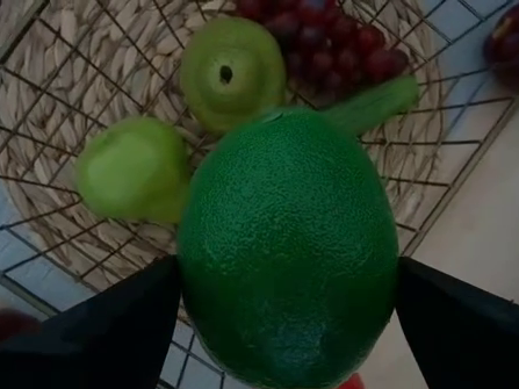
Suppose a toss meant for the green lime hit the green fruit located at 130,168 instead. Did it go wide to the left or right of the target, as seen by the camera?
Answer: Left.
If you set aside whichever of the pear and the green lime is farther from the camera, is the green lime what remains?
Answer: Yes.
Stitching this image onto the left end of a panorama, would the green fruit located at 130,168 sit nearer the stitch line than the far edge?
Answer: No.
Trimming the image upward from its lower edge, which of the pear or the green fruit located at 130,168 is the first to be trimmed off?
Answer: The green fruit.
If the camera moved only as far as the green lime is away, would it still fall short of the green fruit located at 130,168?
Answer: Yes.
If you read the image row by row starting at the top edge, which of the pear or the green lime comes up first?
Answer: The pear.
